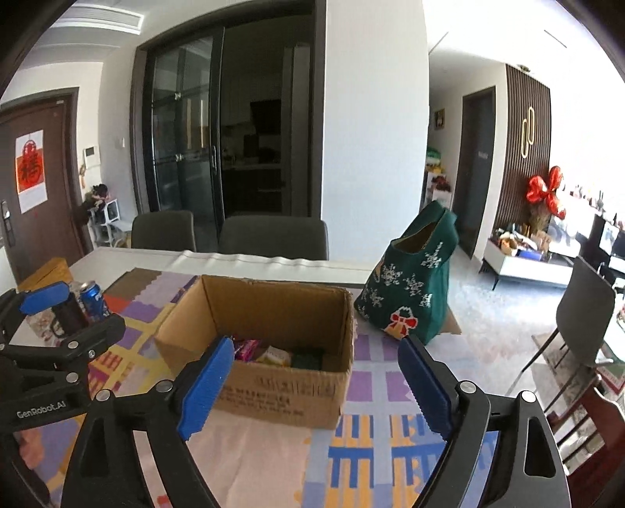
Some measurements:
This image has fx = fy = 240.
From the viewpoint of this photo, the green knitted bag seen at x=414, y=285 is 37.6 cm away.
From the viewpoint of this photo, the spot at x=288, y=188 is 162.4 cm away.
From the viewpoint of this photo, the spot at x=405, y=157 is 119.1 cm away.
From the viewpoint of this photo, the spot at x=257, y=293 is 34.6 cm away.
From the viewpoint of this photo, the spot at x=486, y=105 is 181.0 cm away.
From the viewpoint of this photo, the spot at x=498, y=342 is 127.8 cm away.
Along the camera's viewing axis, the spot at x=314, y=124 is 115.8 cm out.
